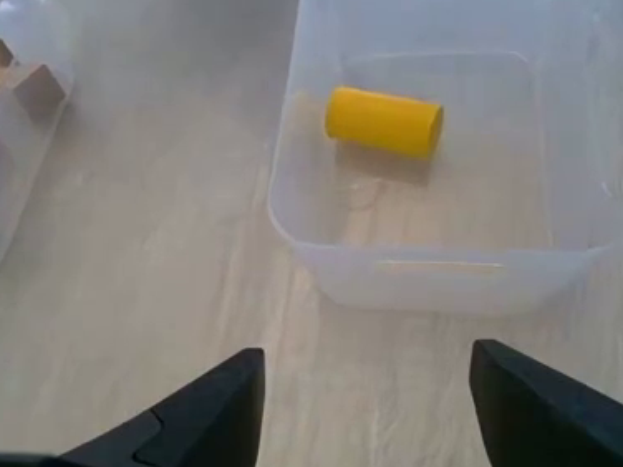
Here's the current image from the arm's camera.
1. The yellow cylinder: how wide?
Approximately 27 millimetres
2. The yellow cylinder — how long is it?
Approximately 63 millimetres
